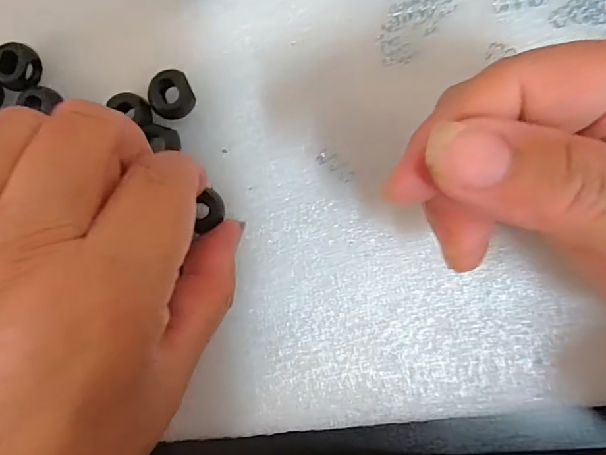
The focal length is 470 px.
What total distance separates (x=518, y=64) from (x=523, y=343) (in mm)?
114

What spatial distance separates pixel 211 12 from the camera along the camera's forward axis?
0.582 ft

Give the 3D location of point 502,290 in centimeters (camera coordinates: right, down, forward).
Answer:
(7.4, 2.4, 19.0)

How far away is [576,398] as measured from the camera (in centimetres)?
19.9

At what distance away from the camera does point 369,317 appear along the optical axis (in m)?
0.19

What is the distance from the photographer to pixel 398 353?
0.19 metres

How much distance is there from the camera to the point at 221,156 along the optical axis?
0.18 metres

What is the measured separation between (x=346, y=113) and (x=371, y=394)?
10.9 centimetres

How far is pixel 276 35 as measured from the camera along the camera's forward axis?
18.0cm

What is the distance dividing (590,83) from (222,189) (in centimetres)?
11.8

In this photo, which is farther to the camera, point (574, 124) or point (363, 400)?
point (363, 400)

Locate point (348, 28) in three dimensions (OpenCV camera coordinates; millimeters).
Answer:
(16, -75, 178)

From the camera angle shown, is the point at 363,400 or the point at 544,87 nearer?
the point at 544,87

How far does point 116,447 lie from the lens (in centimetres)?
11.6

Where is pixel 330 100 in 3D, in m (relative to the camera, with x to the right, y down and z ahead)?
(0.009, -0.048, 0.180)

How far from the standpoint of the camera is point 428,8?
0.18 m

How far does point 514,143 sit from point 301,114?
0.283ft

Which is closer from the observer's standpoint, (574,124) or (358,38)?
(574,124)

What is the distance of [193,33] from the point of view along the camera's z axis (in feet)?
0.58

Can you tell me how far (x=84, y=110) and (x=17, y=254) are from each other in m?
0.04

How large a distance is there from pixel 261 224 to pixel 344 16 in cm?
8.4
